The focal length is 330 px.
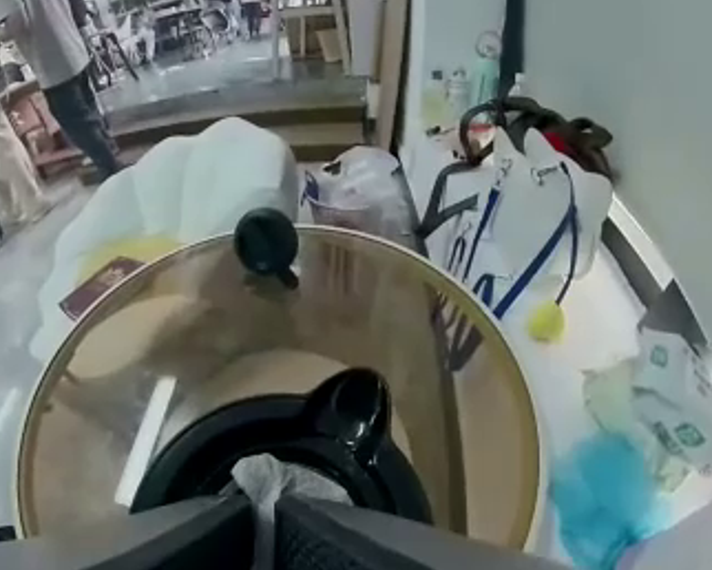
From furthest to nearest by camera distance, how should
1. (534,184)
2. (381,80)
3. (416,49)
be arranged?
(381,80) > (416,49) > (534,184)

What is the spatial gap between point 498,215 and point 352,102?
1685mm

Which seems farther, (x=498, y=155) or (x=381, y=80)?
(x=381, y=80)

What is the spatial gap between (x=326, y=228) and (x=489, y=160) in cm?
55.6

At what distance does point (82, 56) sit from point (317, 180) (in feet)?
4.857

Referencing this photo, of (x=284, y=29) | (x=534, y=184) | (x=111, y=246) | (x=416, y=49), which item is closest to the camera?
(x=534, y=184)

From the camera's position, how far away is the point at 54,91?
1160mm

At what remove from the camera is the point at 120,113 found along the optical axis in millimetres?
2049

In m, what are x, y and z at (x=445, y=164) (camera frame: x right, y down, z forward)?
(0.237, -0.310, 0.890)

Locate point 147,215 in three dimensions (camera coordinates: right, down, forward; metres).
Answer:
(-0.670, -0.254, 0.963)

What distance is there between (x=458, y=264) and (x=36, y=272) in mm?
1853

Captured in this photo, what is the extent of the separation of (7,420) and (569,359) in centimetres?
155.9

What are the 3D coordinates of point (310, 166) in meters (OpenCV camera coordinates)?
(-0.219, -0.629, 1.759)

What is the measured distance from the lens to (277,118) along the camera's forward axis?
6.227 ft

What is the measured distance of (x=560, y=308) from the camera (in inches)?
19.08

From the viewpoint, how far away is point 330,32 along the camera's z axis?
2.401m

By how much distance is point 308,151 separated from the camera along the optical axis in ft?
5.671

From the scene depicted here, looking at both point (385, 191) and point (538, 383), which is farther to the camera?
point (385, 191)

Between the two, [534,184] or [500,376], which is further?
[534,184]

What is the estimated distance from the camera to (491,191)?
0.605m

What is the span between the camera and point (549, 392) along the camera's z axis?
1.415 feet

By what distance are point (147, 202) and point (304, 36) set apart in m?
2.380

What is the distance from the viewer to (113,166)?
161.3cm
